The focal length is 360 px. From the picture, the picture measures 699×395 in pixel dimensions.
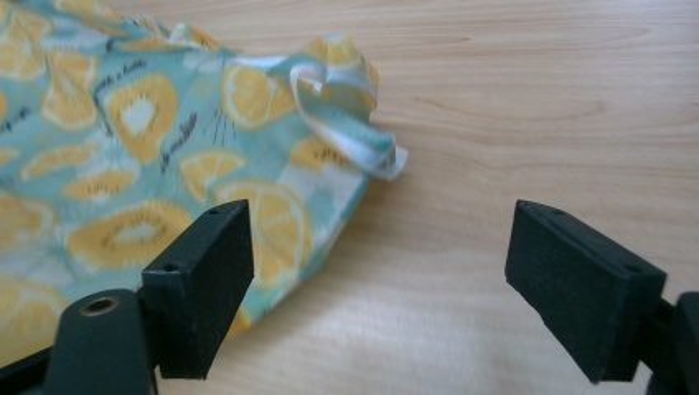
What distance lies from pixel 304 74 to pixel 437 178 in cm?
8.2

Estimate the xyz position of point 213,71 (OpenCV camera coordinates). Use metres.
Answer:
(-0.067, -0.063, 0.177)

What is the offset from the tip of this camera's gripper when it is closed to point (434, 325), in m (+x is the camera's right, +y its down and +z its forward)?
(0.026, 0.042, 0.030)

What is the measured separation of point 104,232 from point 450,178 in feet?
0.557

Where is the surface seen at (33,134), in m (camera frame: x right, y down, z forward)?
(-0.174, -0.036, 0.197)

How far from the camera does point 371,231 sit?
0.172 metres

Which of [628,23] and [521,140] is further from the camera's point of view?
[628,23]

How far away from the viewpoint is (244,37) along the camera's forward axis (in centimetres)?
30.1

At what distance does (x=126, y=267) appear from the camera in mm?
163

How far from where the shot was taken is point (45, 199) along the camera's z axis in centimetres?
17.9

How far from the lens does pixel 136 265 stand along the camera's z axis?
16.4 centimetres

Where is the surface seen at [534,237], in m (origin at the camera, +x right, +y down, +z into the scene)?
(0.045, 0.010, 0.087)

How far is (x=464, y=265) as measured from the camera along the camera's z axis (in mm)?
153

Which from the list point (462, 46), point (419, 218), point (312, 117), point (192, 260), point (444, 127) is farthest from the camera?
point (462, 46)

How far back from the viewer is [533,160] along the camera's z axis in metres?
0.171

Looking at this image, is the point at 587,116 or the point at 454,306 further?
the point at 587,116

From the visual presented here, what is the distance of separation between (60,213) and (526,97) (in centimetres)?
24.8

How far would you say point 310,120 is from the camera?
143 millimetres

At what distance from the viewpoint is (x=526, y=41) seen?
21.5 centimetres

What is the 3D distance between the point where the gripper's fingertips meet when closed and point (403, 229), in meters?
0.059

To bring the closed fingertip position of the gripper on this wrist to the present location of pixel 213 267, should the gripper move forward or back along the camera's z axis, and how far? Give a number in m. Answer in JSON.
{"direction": "back", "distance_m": 0.037}

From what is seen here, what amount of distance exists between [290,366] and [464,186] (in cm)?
11.3

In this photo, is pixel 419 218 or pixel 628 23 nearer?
pixel 419 218

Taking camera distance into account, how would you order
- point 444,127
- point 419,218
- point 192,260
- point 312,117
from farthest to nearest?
point 444,127 → point 419,218 → point 312,117 → point 192,260

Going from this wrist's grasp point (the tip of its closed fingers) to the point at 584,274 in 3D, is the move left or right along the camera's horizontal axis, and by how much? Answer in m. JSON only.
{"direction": "right", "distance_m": 0.038}

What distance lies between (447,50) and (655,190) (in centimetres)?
13.8

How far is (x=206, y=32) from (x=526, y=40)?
26.4 centimetres
